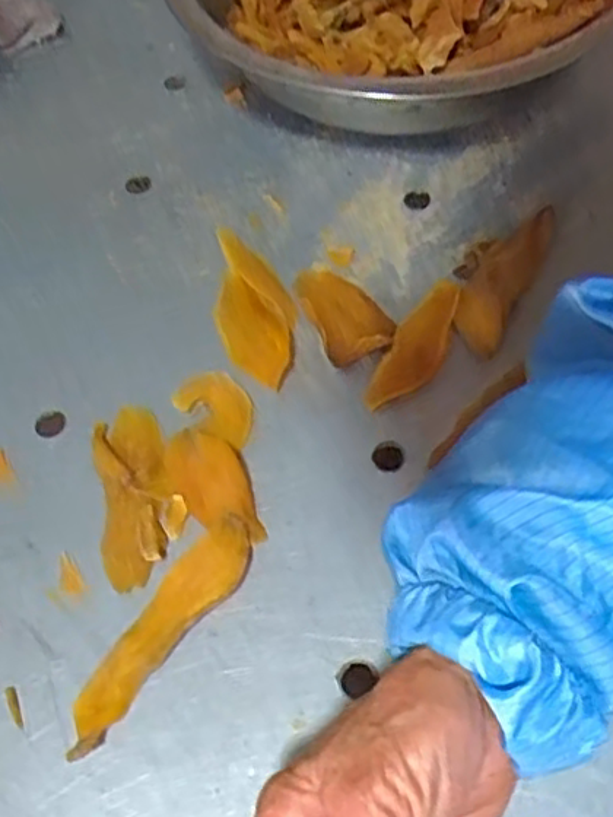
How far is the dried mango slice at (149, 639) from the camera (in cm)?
35.9
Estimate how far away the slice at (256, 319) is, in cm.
44.1
